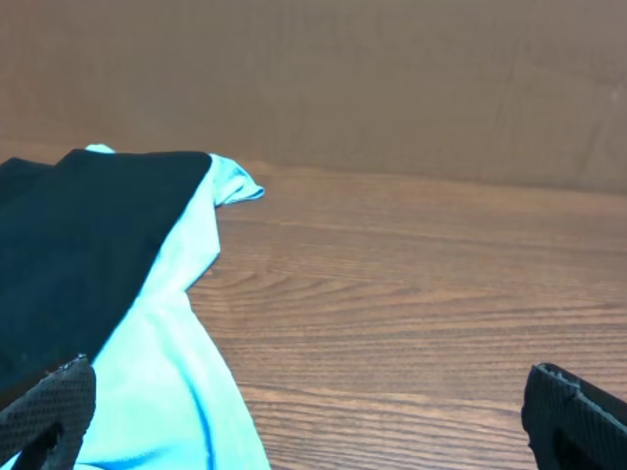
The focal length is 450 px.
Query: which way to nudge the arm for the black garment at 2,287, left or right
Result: left
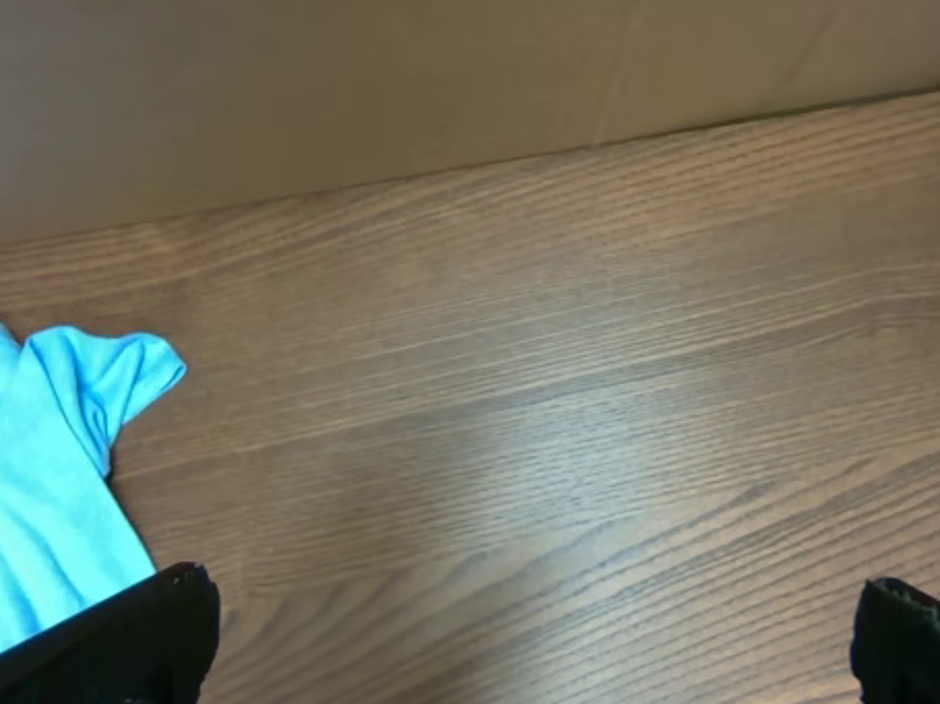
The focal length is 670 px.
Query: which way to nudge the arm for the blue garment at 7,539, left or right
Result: left
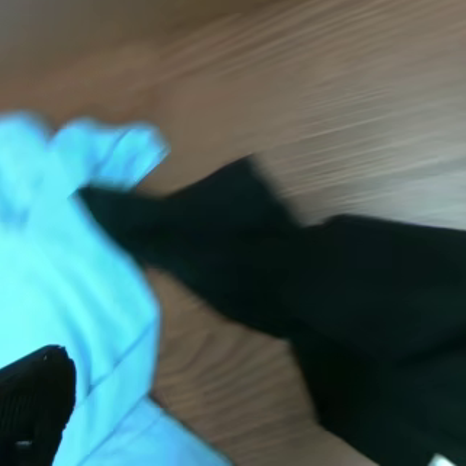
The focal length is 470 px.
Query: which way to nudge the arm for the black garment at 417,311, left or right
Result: right
